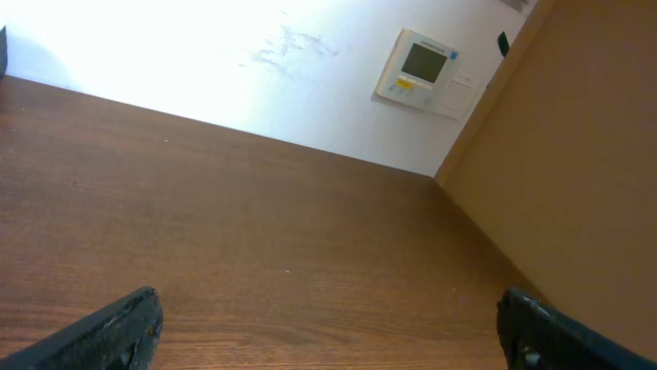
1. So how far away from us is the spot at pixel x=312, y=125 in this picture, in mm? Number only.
648
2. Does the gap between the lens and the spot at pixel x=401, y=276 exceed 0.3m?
yes
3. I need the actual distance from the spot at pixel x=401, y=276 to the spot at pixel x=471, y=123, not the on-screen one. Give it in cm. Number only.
45.4
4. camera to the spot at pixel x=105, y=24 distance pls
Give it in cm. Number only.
47.4
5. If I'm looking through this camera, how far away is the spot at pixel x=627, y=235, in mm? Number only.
434
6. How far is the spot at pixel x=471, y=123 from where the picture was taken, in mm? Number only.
729
